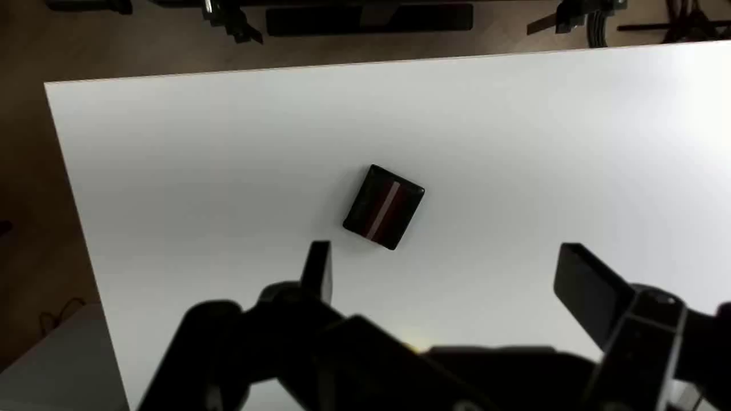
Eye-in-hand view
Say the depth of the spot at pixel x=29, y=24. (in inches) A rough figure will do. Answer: Maybe 48 inches.
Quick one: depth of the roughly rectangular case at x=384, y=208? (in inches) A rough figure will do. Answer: Around 24 inches.
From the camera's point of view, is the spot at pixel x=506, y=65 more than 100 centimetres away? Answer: no
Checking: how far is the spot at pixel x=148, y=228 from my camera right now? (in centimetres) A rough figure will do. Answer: Looks like 64 centimetres.
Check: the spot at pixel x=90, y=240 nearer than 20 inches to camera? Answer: no
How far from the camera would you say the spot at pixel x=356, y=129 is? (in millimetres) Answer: I'd say 608 millimetres.
